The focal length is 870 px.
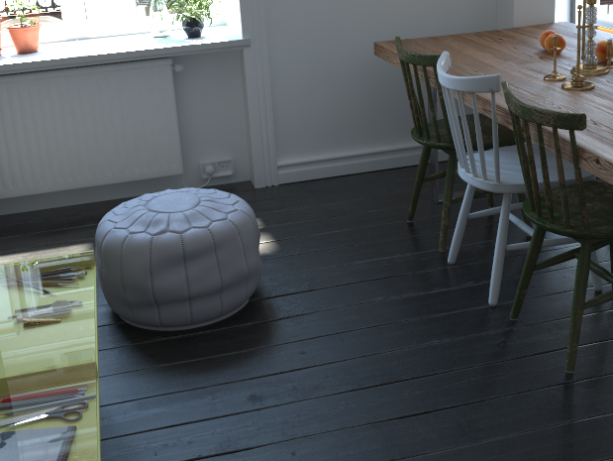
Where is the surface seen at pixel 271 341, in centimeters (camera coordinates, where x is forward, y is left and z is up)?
(300, 12, -37)

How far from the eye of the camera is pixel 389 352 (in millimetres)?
2883

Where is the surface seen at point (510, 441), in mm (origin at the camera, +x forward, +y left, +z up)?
(2418, -550, -564)

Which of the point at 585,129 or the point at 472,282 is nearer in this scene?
the point at 585,129

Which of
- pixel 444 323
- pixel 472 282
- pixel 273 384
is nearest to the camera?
pixel 273 384

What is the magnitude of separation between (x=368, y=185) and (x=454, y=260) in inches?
40.0

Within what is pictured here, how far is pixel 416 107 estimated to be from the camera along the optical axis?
3.51 metres

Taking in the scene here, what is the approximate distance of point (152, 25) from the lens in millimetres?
4322

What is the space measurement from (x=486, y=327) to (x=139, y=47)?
2.18 metres

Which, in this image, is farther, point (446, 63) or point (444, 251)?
point (444, 251)

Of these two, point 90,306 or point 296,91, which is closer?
point 296,91

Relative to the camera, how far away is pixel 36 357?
410 inches

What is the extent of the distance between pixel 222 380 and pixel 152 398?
0.73 feet

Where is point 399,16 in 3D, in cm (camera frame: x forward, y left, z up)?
(432, -47, 108)

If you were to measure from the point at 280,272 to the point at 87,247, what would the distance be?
3.09 ft

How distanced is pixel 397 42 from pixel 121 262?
4.76 ft

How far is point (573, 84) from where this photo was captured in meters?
3.06

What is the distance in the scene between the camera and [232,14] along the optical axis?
4352 mm

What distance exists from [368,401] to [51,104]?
7.52 feet

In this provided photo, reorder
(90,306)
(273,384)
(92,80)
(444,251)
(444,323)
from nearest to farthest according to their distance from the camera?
(273,384) < (444,323) < (444,251) < (92,80) < (90,306)

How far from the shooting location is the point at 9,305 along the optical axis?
10.6 metres

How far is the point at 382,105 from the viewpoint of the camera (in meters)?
4.48

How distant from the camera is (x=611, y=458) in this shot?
7.64 feet
